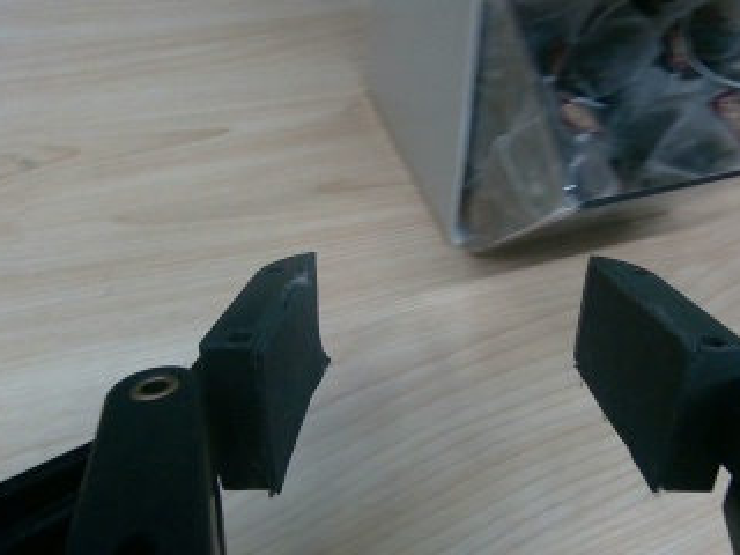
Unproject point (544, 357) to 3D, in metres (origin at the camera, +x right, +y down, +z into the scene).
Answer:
(0.072, 0.033, 0.202)

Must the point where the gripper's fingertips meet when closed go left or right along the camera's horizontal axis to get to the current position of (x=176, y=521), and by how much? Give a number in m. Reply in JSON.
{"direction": "left", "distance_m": 0.037}

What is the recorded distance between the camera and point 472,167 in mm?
204

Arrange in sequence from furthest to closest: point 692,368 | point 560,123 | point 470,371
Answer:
point 470,371
point 560,123
point 692,368

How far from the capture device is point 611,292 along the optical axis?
0.290 ft

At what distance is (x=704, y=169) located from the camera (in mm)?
163

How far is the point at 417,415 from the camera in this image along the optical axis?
0.607 feet

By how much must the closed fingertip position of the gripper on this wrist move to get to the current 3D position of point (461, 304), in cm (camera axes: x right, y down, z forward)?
(2.2, 0.5, 10.3)

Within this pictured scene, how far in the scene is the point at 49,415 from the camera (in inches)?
7.01

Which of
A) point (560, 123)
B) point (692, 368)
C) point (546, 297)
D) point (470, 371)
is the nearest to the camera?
point (692, 368)

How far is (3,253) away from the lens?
0.215 m

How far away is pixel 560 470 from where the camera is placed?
176 millimetres

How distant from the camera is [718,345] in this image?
0.225 feet

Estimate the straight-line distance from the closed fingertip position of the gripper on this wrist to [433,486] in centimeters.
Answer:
8.8

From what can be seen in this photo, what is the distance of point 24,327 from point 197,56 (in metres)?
0.188

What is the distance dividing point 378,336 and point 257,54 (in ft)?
0.677

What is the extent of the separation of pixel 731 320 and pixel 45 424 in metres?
0.281

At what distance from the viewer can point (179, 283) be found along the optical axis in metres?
0.212

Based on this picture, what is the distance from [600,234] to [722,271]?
6.2cm

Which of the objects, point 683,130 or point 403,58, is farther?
point 403,58

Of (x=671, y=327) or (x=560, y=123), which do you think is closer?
(x=671, y=327)

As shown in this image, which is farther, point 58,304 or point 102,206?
point 102,206

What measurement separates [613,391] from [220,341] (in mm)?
67

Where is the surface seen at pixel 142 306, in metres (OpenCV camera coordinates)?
(-0.090, 0.012, 0.205)

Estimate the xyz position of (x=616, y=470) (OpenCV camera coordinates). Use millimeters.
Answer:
(90, 71, 176)

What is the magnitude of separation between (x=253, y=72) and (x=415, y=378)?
210mm

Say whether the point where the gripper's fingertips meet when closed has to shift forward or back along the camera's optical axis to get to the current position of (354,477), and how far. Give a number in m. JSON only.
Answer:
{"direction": "forward", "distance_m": 0.060}
